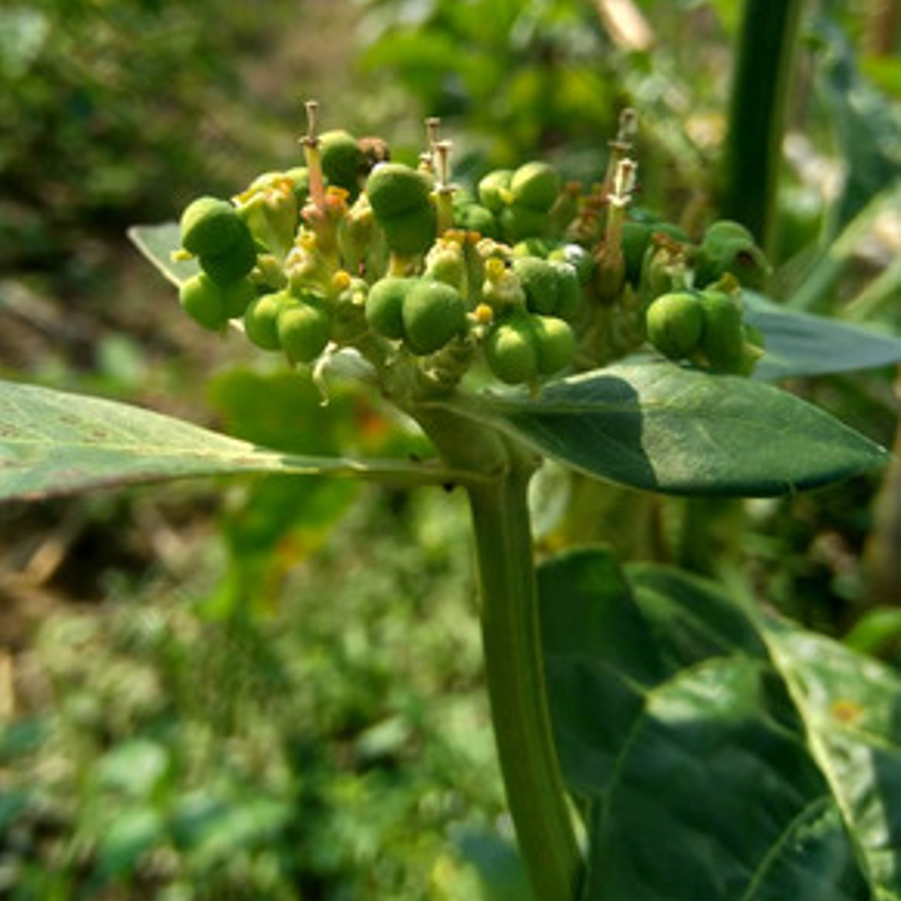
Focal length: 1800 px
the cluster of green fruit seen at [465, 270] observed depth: 12 cm
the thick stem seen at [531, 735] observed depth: 12 cm
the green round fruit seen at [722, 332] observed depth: 12 cm
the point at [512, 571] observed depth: 12 cm
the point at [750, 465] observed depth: 11 cm
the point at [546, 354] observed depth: 12 cm
